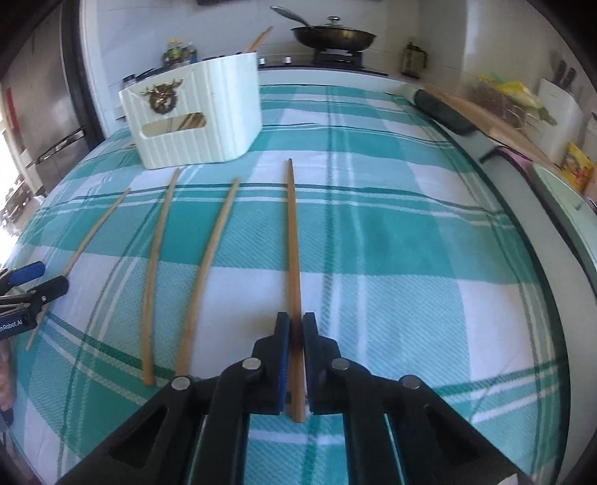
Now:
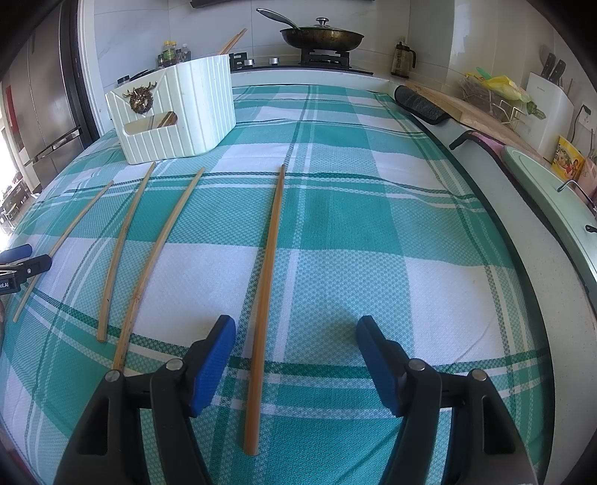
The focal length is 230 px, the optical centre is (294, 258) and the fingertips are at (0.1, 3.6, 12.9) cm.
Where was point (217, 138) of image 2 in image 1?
[247, 142]
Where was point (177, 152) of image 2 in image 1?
[204, 157]
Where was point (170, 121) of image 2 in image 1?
[192, 123]
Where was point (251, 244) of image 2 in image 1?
[315, 270]
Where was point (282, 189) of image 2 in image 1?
[333, 206]
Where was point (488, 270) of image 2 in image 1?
[521, 288]
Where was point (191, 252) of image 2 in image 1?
[246, 279]
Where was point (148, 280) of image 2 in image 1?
[199, 314]
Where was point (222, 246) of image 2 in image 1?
[283, 273]
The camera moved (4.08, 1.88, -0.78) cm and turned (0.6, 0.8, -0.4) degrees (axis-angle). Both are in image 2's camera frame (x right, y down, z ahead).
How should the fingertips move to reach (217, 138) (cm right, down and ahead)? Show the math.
Same point in image 1: (247, 142)
Lens distortion: too large to triangulate
Estimated depth ≈ 25.6 cm
Right of the camera ≈ -10.0 cm
Down from the camera ≈ -15.5 cm
From the fingertips = (right, down, depth) − fingertips = (-10.0, -15.5, 25.6) − (0.1, 3.6, 12.9) = (-10.1, -19.1, 12.7) cm
If I closed now, would that point be between the fingertips? no
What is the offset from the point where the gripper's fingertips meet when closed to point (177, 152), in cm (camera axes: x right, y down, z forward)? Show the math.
Same point in image 1: (204, 157)
Lens distortion: too large to triangulate
Estimated depth ≈ 24.1 cm
Right of the camera ≈ -14.8 cm
Down from the camera ≈ -13.3 cm
From the fingertips = (right, down, depth) − fingertips = (-14.8, -13.3, 24.1) − (0.1, 3.6, 12.9) = (-14.9, -16.9, 11.2) cm
If I closed now, would that point be between the fingertips? no
